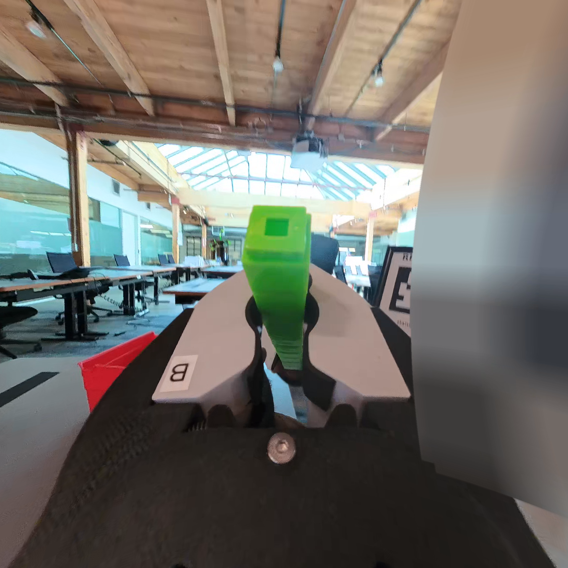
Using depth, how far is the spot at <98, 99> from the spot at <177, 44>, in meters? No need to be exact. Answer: Around 1.90 meters
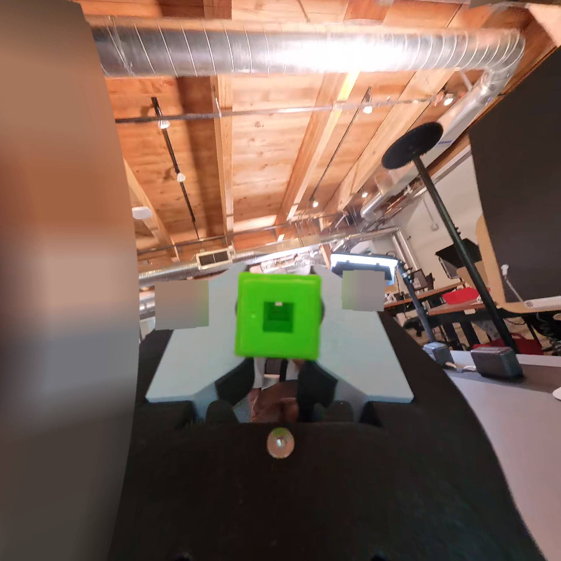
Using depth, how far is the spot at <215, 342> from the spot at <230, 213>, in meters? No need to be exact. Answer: Around 4.27 meters
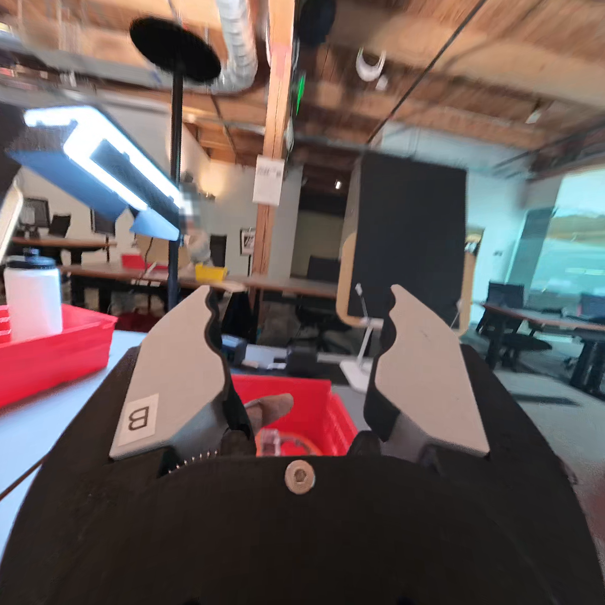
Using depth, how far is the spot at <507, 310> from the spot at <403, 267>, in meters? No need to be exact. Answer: Around 2.35 meters
